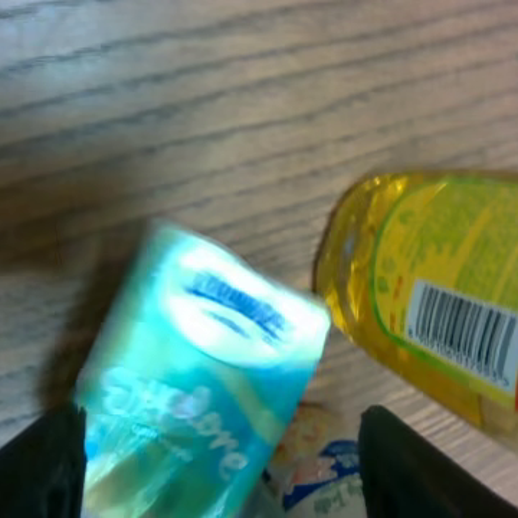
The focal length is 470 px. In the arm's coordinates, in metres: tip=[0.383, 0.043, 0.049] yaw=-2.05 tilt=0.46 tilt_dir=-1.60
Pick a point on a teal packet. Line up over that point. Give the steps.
Teal packet: pixel (199, 371)
Going straight down, the gripper lands at: (194, 376)
Error right in the image ≈ 0.002 m
Error up in the image ≈ 0.001 m
Image right, in the arm's axes = (cos(yaw), sin(yaw)) = (cos(-2.05), sin(-2.05)) = (-0.461, -0.887)
Image up, in the arm's axes = (-sin(yaw), cos(yaw)) = (0.887, -0.461)
Move = error right * image right + error up * image up = 0.002 * (-0.461, -0.887) + 0.001 * (0.887, -0.461) = (0.000, -0.002) m
Target = tip + move = (0.383, 0.043) + (0.000, -0.002) = (0.383, 0.041) m
Distance to move = sqrt(0.000^2 + (-0.002)^2) = 0.002 m
Lined up to begin with (within 0.02 m)? 0.002 < 0.02, so yes
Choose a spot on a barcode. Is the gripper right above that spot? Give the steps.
Barcode: pixel (464, 328)
Going straight down, the gripper lands at: (194, 376)
Error right in the image ≈ 0.053 m
Error up in the image ≈ 0.016 m
Image right, in the arm's axes = (cos(yaw), sin(yaw)) = (cos(-2.05), sin(-2.05)) = (-0.461, -0.887)
Image up, in the arm's axes = (-sin(yaw), cos(yaw)) = (0.887, -0.461)
Move = error right * image right + error up * image up = 0.053 * (-0.461, -0.887) + 0.016 * (0.887, -0.461) = (-0.010, -0.054) m
Target = tip + move = (0.383, 0.043) + (-0.010, -0.054) = (0.373, -0.011) m
Distance to move = sqrt((-0.010)^2 + (-0.054)^2) = 0.055 m
Lined up (within 0.02 m)? 0.055 >= 0.02, so no
